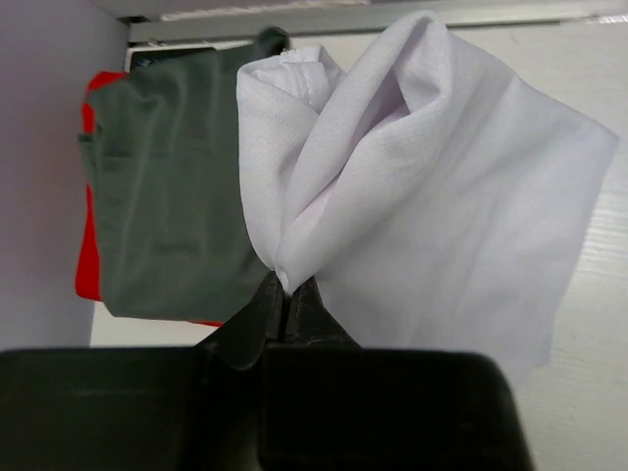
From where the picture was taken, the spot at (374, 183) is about 124 millimeters away.
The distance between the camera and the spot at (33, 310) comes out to 407 millimeters.
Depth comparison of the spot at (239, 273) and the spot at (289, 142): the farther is the spot at (239, 273).
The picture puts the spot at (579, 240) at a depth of 247 millimeters.
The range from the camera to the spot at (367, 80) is 125 millimeters.
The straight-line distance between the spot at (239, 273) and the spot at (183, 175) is 95 millimeters.
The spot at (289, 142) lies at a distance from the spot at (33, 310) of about 406 millimeters.
